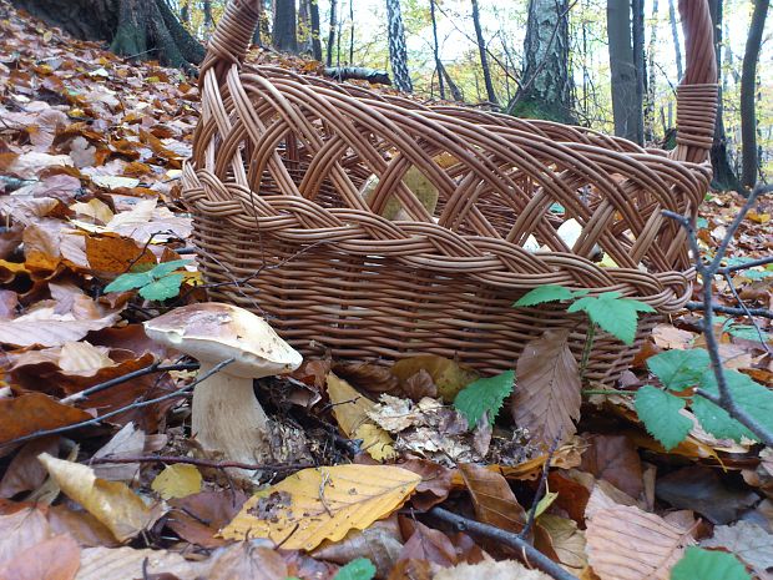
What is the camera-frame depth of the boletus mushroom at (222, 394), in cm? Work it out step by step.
Opposite edges: (227, 303), (227, 460)
True size across the view ≈ 8.8 cm
Size in pixels = 460 - 303 = 157 px
Focal length ≈ 650 px
Distance from the camera = focal length * true size / size in pixels = 650 * 8.8 / 157 = 36.4 cm
